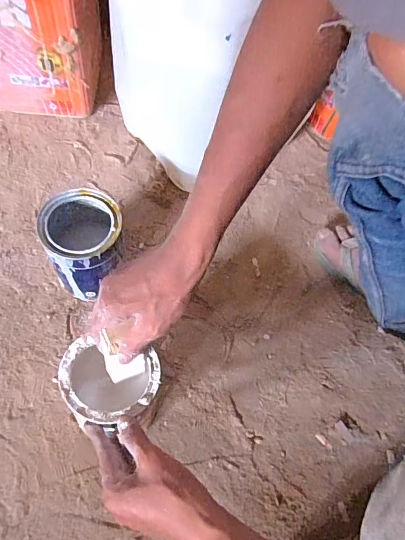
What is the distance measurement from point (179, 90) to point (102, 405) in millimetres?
419

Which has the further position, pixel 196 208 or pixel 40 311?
pixel 40 311

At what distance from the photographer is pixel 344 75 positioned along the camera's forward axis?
308 millimetres

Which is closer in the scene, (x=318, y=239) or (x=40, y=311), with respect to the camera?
(x=40, y=311)

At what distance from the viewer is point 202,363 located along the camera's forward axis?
57.3 cm

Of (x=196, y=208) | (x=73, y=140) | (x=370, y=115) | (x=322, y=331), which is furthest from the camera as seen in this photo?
(x=73, y=140)

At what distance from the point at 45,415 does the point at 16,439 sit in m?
0.045

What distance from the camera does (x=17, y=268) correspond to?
0.614 m

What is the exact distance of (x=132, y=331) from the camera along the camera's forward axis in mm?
370

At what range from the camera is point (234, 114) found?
1.068ft

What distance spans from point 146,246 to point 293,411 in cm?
34.3

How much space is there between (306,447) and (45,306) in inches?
16.85

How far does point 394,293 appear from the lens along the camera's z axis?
0.463m

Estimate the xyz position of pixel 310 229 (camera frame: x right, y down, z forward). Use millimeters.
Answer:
(183, -62, 706)

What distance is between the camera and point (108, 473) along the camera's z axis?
346 millimetres

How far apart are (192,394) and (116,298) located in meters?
0.254

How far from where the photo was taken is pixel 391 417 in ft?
1.813

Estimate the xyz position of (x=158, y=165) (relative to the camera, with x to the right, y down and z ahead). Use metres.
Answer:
(-0.081, -0.180, 0.730)

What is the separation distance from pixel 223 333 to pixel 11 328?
31.4 centimetres

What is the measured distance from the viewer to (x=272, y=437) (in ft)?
1.742

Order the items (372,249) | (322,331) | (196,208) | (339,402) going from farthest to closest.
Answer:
1. (322,331)
2. (339,402)
3. (372,249)
4. (196,208)

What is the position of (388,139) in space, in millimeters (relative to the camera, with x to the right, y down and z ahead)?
(126, -86, 294)

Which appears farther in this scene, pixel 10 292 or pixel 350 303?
pixel 350 303
